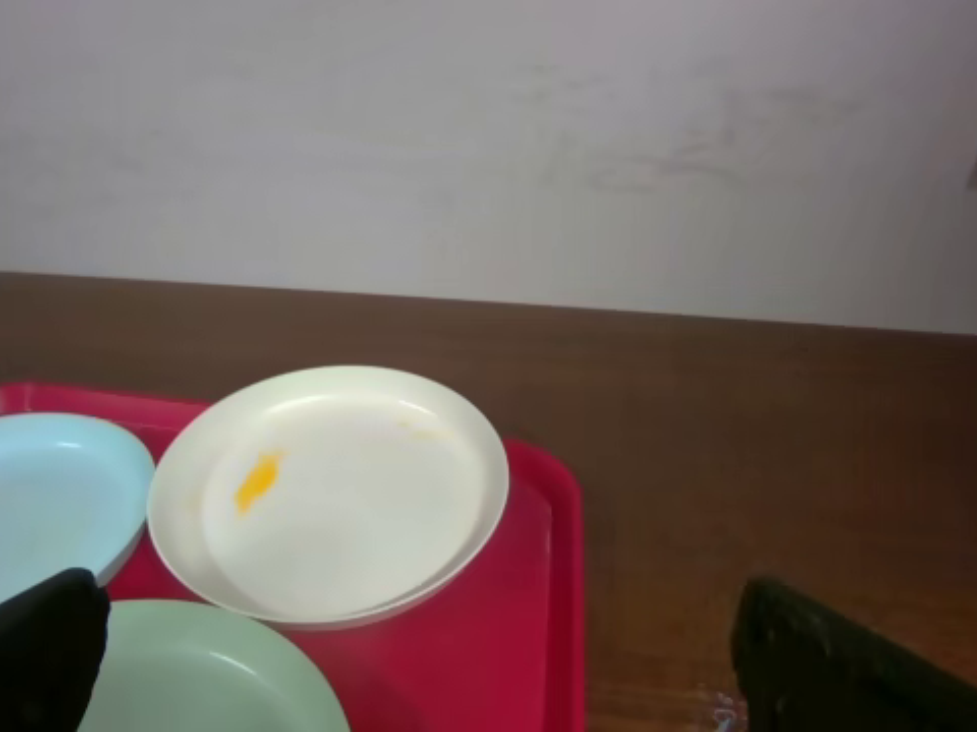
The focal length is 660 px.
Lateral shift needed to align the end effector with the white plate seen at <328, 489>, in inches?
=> About 2.0 inches to the left.
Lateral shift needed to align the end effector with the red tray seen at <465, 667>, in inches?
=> About 0.8 inches to the right.
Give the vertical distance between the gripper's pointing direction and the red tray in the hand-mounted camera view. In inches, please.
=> You need 6.4 inches down.
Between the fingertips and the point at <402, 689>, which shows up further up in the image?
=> In the image, the fingertips appear further up.
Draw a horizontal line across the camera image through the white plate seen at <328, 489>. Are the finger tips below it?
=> Yes.
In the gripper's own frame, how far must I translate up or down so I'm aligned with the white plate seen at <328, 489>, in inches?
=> Go 5.7 inches down.
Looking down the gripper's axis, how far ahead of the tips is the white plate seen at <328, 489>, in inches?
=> About 9.2 inches.
